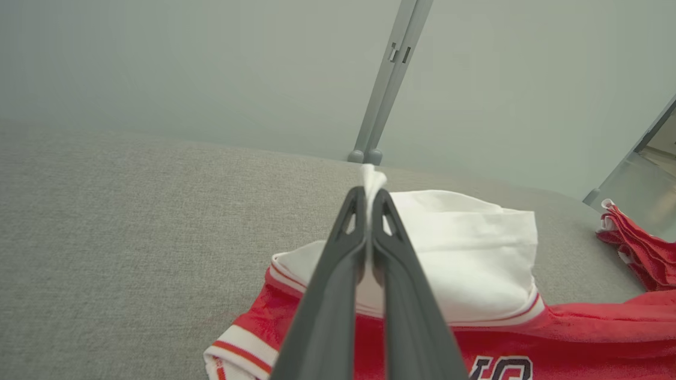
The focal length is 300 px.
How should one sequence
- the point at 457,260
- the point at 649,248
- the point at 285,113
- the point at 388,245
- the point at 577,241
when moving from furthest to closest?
the point at 285,113 → the point at 577,241 → the point at 649,248 → the point at 457,260 → the point at 388,245

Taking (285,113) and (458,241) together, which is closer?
(458,241)

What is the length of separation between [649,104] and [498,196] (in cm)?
84.2

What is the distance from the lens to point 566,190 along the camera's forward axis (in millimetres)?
964

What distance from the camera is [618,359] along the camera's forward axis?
0.739 feet

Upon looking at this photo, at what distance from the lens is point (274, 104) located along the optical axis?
0.60 metres

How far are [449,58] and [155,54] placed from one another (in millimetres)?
580

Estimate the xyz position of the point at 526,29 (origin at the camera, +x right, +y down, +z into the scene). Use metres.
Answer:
(0.427, -0.364, 0.611)

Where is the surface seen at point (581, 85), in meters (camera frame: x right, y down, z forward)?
(0.657, -0.282, 0.722)

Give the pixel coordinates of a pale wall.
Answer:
(151, 54)

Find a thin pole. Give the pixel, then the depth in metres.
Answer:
(389, 63), 0.601 metres

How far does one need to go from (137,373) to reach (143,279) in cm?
5.7

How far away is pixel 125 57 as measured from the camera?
1.663 ft

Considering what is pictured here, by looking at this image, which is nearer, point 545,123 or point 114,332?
point 114,332

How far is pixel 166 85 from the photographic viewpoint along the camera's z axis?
0.55 metres

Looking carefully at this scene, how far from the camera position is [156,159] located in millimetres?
295

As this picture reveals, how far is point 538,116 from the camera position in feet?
2.49

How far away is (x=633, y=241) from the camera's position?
1.131ft

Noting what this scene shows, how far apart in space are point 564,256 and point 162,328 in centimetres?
41.4
